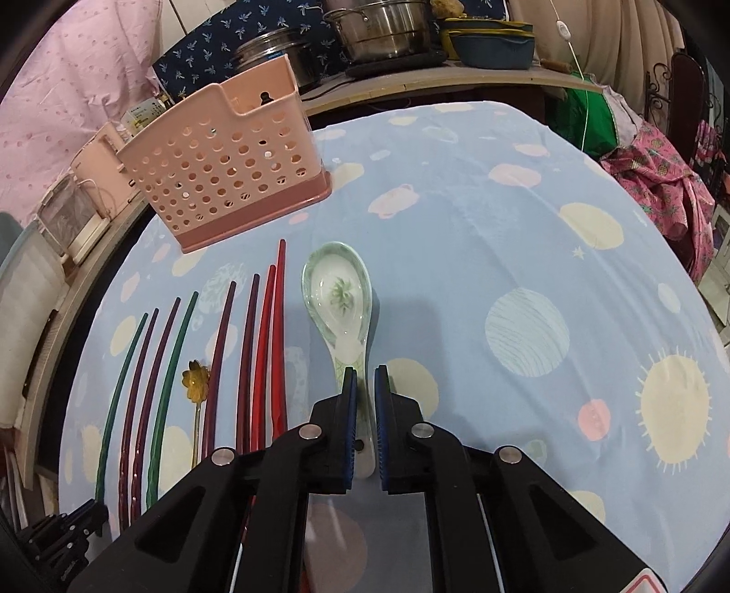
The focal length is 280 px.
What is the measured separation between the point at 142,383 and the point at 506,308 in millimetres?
272

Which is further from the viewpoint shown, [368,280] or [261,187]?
[261,187]

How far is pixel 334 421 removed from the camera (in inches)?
3.24

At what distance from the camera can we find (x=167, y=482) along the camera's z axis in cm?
12.1

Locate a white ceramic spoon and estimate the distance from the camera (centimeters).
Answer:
(337, 292), 16.0 centimeters

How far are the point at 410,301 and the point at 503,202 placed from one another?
11.2 cm

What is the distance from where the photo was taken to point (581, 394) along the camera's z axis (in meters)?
0.099

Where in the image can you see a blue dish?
(493, 46)

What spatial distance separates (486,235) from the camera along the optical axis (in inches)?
6.61

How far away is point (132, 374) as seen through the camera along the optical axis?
185mm

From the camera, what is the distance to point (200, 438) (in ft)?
0.451

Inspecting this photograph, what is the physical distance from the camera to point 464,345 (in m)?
0.131

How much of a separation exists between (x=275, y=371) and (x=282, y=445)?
0.278 ft

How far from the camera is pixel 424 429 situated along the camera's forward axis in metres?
0.075

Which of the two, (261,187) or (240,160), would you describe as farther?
(261,187)

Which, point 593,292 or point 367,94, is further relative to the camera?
point 367,94

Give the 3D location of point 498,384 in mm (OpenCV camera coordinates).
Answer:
(60, 35, 115)

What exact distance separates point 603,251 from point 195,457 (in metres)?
0.290

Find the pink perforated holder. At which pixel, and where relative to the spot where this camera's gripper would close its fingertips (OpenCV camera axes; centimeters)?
[227,168], offset (-12.4, -15.9, 7.8)

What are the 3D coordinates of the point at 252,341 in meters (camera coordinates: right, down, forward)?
(-0.072, 0.022, 0.168)
